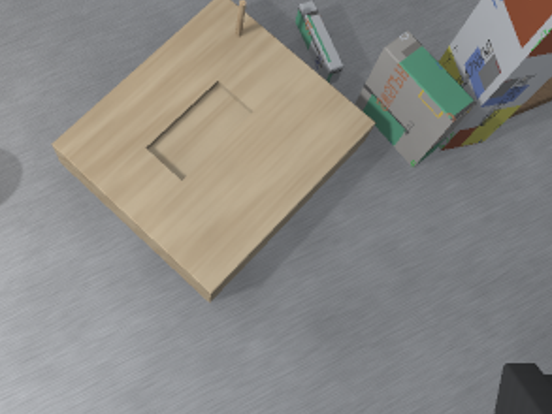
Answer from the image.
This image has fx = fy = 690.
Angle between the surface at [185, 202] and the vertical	90 deg
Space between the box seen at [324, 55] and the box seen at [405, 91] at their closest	2 cm
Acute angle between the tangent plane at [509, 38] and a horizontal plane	90 deg
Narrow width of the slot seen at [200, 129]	3 cm
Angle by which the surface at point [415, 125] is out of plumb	0 deg
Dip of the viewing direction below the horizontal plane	71 deg
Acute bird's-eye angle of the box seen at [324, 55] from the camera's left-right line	68 deg
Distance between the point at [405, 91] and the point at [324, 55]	7 cm
